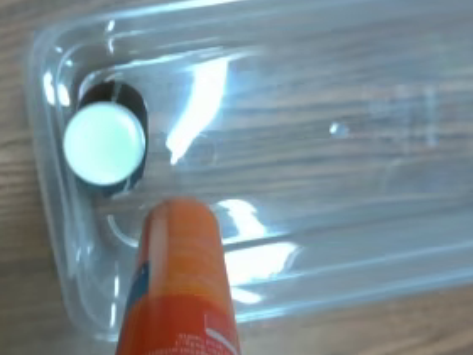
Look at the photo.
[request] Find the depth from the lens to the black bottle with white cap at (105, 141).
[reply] 199 millimeters
